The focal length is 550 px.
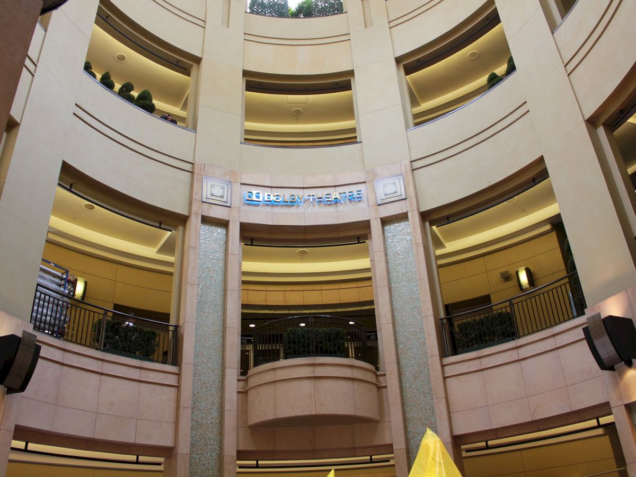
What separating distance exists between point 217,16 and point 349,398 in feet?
36.5

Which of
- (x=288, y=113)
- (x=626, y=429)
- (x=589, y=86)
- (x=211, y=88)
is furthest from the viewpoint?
(x=288, y=113)

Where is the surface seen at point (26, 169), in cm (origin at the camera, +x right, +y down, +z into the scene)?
(-520, -122, 979)

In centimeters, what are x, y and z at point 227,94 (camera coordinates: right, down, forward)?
(-246, -390, 1485)

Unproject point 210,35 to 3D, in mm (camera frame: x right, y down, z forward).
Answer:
(-3012, -5662, 15352)

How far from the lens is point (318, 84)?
637 inches

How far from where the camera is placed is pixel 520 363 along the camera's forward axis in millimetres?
10820

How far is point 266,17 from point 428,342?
1067 cm

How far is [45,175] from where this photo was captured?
403 inches

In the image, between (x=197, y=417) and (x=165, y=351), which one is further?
(x=165, y=351)

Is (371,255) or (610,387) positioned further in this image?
(371,255)

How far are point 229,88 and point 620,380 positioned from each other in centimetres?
1143

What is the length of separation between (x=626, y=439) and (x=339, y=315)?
32.8 ft

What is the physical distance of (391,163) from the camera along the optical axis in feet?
46.6

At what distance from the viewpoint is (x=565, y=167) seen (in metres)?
10.8

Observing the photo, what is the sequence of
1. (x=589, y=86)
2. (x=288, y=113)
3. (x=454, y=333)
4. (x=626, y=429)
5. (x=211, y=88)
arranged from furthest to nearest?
(x=288, y=113), (x=211, y=88), (x=454, y=333), (x=589, y=86), (x=626, y=429)

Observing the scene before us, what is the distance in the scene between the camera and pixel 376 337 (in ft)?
48.9

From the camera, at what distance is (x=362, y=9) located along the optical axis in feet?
53.4

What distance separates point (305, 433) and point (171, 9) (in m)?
11.5

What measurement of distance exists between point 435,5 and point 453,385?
1017 cm

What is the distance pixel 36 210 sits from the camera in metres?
9.78

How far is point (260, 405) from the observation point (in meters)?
11.6

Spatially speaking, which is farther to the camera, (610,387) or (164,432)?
(164,432)
